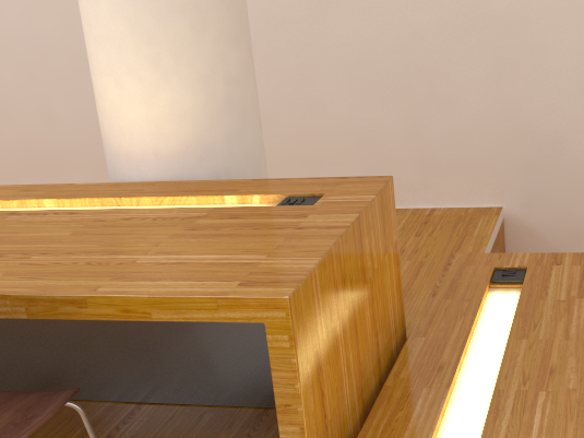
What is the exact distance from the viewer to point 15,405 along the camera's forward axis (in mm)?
1877

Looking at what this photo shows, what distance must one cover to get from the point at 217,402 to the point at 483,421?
2.89 ft

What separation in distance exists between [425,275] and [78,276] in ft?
5.74

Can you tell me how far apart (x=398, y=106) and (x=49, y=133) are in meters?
1.68

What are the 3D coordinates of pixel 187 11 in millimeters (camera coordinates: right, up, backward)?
(-253, 505, -2387)

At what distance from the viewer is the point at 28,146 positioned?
15.4 feet

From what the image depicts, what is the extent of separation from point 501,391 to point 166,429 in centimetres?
93

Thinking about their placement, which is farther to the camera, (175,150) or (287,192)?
(175,150)

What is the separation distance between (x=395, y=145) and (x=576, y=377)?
7.24ft

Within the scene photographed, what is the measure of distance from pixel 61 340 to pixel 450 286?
106 centimetres

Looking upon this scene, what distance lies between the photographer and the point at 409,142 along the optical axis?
407cm

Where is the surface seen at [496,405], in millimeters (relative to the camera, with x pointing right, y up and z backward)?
(410, -375, -1918)

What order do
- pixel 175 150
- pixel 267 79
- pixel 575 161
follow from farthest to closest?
pixel 267 79 → pixel 575 161 → pixel 175 150

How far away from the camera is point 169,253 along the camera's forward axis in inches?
73.8

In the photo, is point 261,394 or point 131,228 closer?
point 131,228

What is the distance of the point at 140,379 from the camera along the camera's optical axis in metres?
2.63

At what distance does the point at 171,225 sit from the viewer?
2063 millimetres

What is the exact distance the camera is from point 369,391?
204 centimetres

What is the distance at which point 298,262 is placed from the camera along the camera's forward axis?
68.4 inches

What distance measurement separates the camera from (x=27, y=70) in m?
4.56

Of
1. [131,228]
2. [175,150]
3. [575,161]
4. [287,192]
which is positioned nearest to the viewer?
[131,228]

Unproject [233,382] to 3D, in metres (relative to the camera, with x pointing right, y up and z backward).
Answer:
(-0.15, -0.43, -2.54)

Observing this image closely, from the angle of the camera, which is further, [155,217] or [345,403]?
[155,217]
